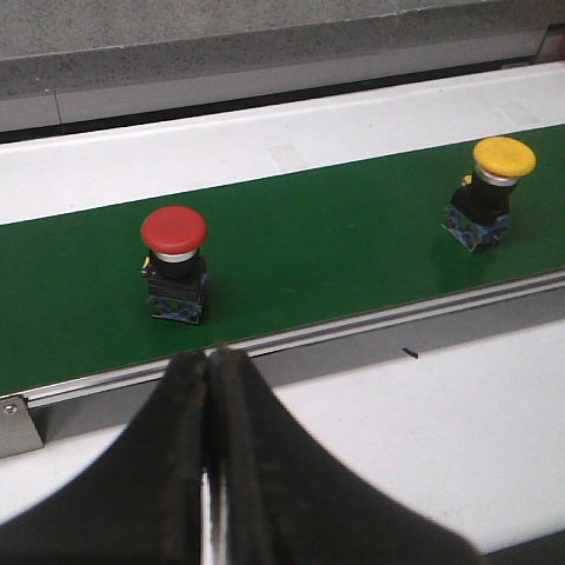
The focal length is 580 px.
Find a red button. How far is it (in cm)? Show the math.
Location: (174, 230)
Edge pixels: (141, 230), (206, 230)
Size in pixels = 206 - 141 = 65 px
Real size ~ 3.7 cm
Distance = focal length * real size / size in pixels = 580 * 3.7 / 65 = 33.0 cm
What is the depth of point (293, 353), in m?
0.440
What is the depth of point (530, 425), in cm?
39.9
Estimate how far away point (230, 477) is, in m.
0.080
